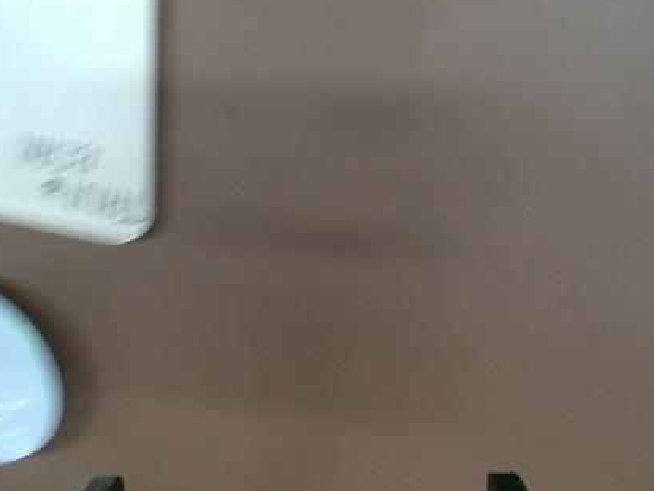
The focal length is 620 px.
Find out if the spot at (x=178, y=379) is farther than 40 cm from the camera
yes
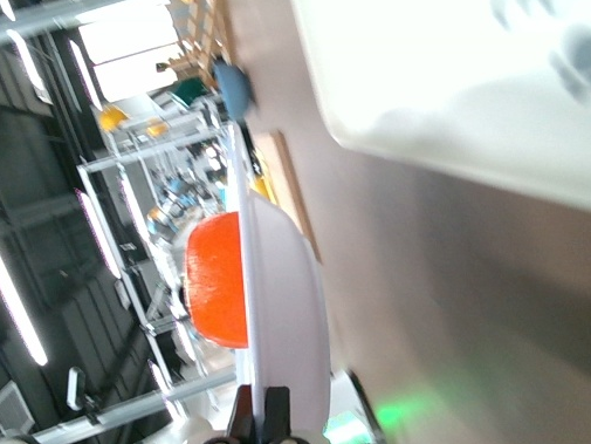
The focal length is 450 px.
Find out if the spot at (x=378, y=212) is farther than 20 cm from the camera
yes
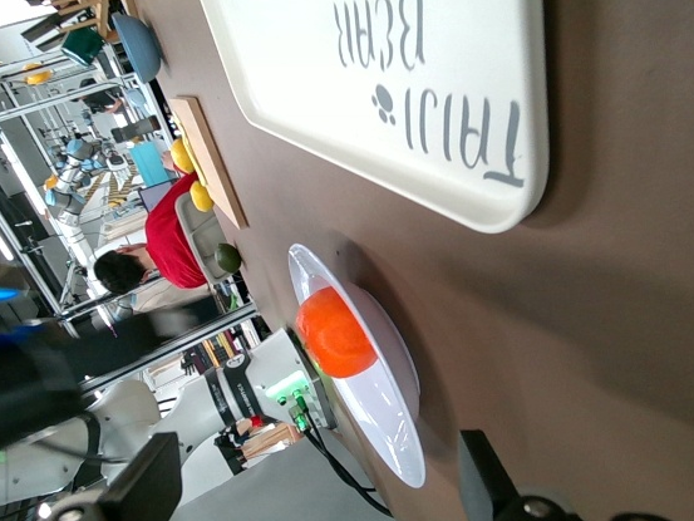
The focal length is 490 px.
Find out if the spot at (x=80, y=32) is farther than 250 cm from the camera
no
